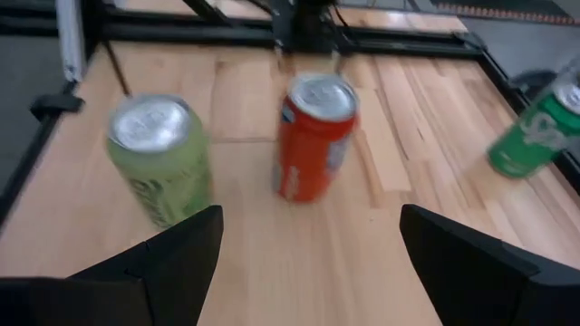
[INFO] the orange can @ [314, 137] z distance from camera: 22cm
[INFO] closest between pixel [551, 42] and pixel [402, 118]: Pixel [402, 118]
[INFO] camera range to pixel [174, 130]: 19cm
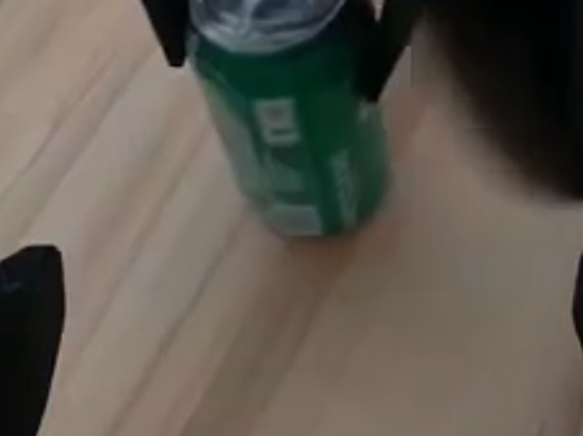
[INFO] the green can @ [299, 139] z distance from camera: 28cm
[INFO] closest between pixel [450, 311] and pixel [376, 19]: Pixel [376, 19]
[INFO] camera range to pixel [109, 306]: 36cm
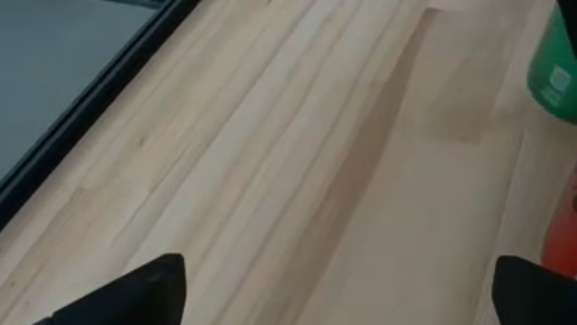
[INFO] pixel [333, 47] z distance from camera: 49cm
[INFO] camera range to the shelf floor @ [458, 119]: 40cm
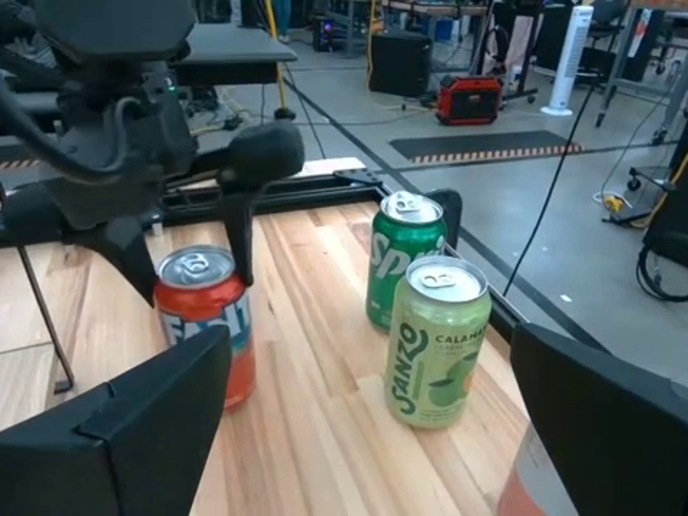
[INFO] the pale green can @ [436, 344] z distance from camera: 31cm
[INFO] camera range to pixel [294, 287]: 51cm
